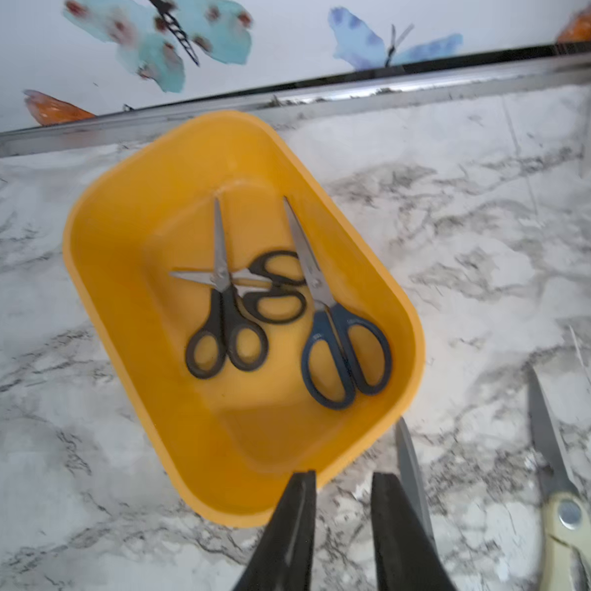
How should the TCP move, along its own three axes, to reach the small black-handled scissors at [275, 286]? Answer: left by 5.4 centimeters, then down by 2.7 centimeters, then forward by 18.9 centimeters
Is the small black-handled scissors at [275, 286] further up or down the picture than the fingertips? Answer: up
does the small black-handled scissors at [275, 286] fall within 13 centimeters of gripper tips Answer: no
